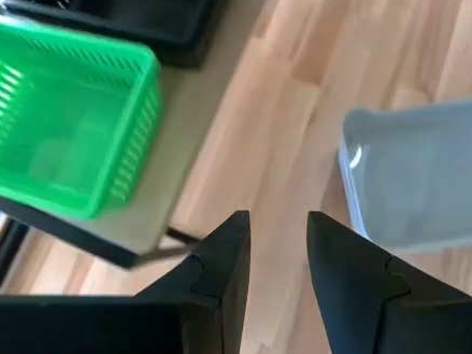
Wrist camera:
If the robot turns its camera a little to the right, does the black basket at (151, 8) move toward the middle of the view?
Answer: no
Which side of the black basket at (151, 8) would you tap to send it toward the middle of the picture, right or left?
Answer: left
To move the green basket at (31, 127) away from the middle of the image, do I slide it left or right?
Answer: left
